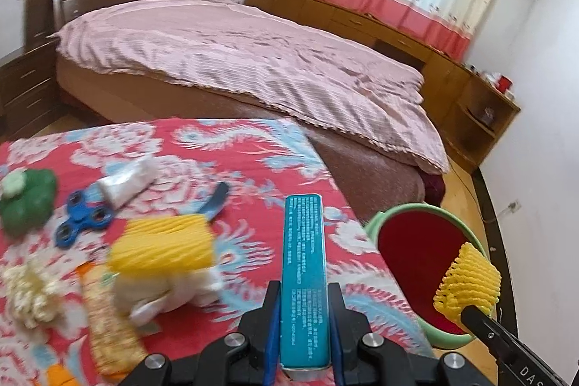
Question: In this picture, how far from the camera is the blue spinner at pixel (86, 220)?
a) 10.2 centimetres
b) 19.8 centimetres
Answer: b)

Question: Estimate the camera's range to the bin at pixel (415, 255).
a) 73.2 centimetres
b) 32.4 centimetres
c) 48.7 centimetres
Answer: c)

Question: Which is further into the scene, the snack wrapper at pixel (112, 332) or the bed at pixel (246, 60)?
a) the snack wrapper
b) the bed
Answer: b)

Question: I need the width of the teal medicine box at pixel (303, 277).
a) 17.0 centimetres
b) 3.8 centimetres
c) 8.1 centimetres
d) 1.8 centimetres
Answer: d)

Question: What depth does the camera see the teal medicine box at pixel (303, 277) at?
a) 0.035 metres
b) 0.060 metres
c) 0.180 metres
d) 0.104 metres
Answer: d)

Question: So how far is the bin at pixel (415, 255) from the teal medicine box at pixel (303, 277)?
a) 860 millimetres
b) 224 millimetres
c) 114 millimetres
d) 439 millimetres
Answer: d)

